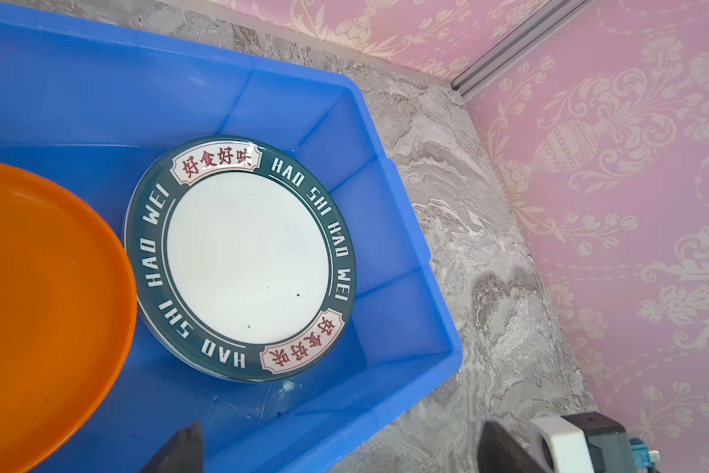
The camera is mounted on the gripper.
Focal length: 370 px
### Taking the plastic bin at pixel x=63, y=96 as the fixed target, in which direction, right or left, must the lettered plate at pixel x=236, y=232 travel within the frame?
left

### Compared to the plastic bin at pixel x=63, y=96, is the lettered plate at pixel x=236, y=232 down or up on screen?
down

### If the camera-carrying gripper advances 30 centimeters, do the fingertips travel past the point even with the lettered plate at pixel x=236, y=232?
Yes

